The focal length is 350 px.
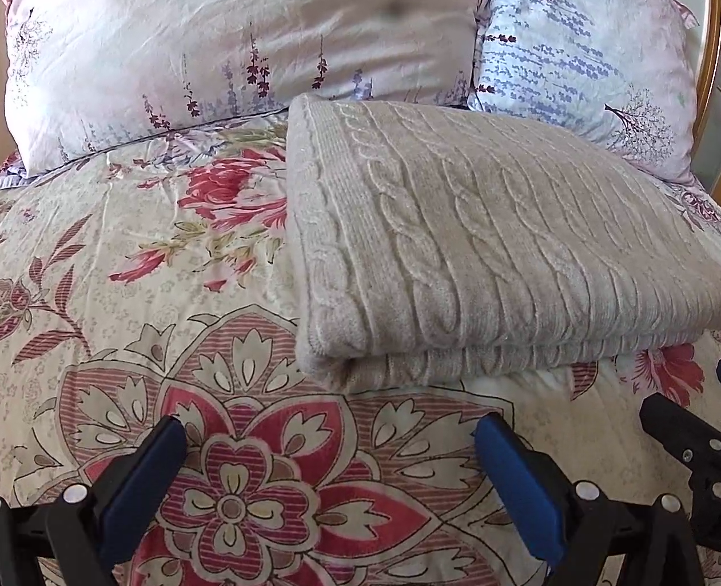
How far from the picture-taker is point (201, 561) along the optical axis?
75mm

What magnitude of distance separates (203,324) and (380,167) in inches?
3.69

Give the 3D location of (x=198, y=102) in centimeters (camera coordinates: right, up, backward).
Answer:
(-14.0, 17.4, -25.7)

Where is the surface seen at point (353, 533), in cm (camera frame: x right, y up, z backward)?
(-0.1, -7.0, -8.5)

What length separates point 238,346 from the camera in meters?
0.13

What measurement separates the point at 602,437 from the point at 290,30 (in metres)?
0.34

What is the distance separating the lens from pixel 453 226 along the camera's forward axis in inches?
4.54

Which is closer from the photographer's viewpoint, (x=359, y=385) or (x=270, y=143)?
(x=359, y=385)

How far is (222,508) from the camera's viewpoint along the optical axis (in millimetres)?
88

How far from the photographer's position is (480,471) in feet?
0.32

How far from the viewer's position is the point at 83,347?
124mm

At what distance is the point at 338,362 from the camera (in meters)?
0.10

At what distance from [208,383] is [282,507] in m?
0.05

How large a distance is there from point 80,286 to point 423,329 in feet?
0.59

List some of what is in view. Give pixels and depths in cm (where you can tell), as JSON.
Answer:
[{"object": "flowered bedspread", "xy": [48, 303], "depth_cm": 13.9}, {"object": "cream cable-knit sweater", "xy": [477, 246]}]

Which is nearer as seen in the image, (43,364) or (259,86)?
(43,364)

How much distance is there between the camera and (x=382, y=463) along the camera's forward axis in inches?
3.95
